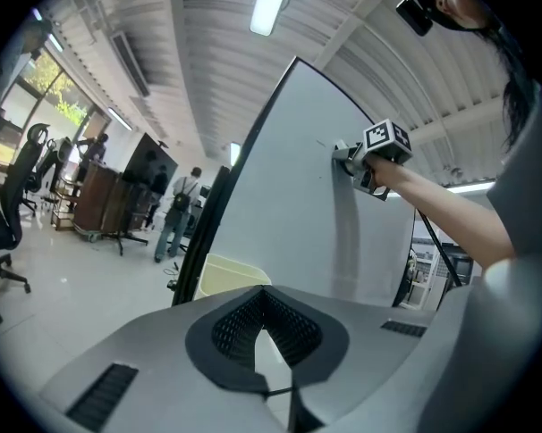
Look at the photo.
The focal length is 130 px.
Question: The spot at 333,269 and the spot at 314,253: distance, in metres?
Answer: around 0.099 m

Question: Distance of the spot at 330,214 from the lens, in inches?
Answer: around 14.1 in

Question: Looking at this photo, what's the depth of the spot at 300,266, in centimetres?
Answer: around 32.2 cm

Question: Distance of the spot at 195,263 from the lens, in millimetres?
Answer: around 213 mm

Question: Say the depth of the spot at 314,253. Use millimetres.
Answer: around 338 mm

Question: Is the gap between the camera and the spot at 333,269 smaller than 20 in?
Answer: yep

